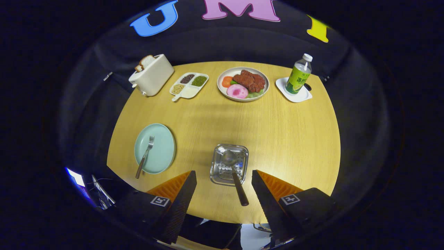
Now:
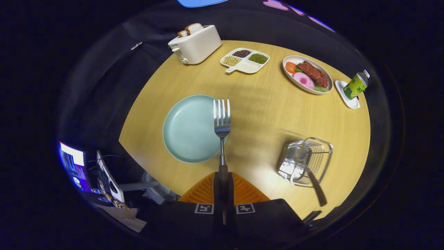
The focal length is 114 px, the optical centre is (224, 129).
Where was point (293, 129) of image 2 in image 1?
[227, 138]
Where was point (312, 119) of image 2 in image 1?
[246, 126]
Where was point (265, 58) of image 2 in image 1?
[205, 79]
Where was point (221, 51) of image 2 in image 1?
[173, 79]
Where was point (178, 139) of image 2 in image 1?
[146, 159]
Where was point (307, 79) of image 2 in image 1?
[241, 89]
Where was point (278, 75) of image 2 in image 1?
[214, 93]
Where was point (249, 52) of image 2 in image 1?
[193, 76]
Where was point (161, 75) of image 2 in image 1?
[130, 107]
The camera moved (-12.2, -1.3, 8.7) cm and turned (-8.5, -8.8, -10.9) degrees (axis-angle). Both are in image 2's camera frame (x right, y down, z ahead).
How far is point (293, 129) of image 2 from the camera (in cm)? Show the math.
Match in image 1: (227, 138)
Lens distortion: too large to triangulate
Estimated depth ~ 26.1 cm
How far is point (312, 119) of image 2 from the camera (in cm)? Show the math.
Match in image 1: (246, 126)
Lens distortion: too large to triangulate
Estimated depth ~ 25.5 cm
